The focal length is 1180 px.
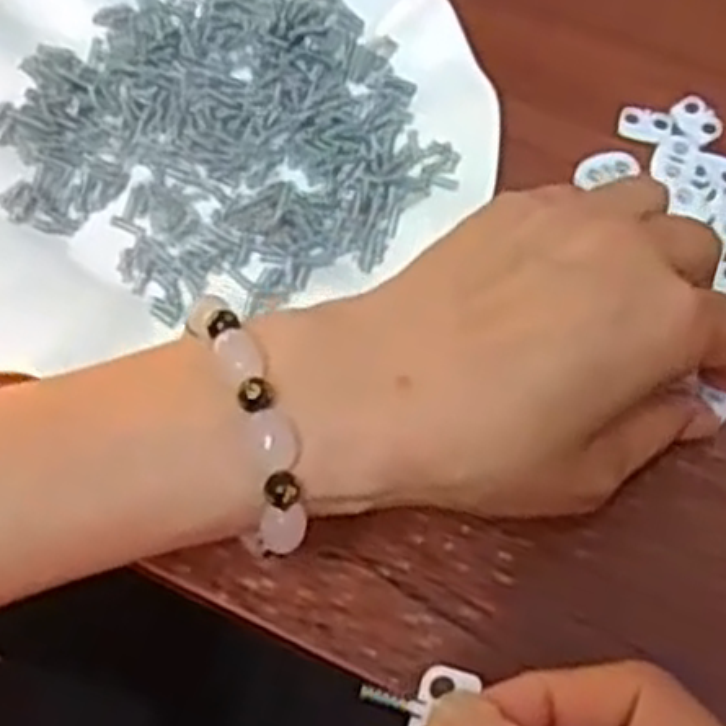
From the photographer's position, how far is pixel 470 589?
343 mm

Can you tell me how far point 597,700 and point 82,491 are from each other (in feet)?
0.37

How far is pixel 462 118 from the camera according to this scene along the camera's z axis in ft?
1.25

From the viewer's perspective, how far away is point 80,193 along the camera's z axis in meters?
0.39

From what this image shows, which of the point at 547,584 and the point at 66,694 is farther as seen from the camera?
the point at 66,694

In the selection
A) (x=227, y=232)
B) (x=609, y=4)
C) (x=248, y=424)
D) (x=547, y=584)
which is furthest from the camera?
(x=609, y=4)

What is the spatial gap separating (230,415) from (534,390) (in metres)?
0.07

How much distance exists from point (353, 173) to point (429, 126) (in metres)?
0.03

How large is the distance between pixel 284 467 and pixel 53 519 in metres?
0.05

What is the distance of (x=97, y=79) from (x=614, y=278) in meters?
0.21

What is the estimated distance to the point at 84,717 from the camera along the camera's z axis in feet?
1.53

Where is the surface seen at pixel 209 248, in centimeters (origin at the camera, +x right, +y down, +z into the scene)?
(-4.9, -3.6, 37.7)

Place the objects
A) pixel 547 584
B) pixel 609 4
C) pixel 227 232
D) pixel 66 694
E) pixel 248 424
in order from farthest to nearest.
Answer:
1. pixel 66 694
2. pixel 609 4
3. pixel 227 232
4. pixel 547 584
5. pixel 248 424

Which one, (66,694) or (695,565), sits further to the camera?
(66,694)

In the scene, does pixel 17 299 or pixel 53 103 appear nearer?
pixel 17 299

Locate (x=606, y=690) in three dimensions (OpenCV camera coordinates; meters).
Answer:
(0.049, 0.066, 0.241)

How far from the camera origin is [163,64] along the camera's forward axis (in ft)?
1.32

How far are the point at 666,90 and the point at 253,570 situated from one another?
0.714 ft

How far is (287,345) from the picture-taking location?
0.28 m

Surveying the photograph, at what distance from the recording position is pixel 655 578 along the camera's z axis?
345 mm

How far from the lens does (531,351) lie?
27.9 cm

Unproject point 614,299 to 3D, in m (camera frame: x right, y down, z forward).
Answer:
(0.060, -0.015, 0.279)

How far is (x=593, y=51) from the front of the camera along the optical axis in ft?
1.36
